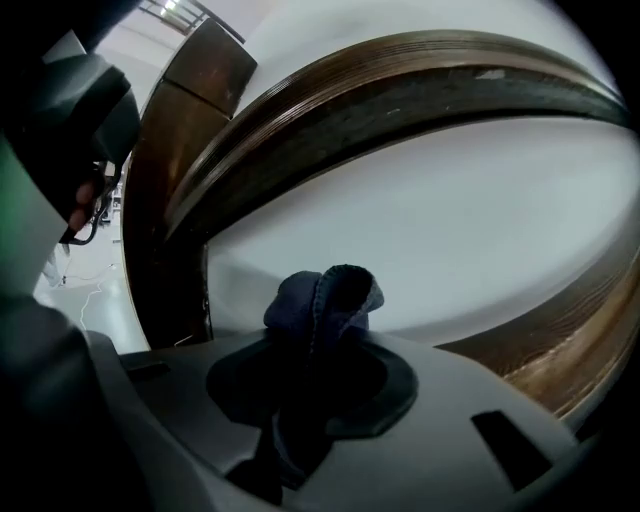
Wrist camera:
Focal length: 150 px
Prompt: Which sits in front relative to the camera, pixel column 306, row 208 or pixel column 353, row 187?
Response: Pixel column 353, row 187.

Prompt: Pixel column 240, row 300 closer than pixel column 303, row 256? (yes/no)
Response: No.

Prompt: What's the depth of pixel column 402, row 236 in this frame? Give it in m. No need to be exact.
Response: 0.13 meters.

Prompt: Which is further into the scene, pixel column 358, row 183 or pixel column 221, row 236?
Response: Pixel column 221, row 236.

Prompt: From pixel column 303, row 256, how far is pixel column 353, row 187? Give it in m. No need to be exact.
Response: 0.09 meters.

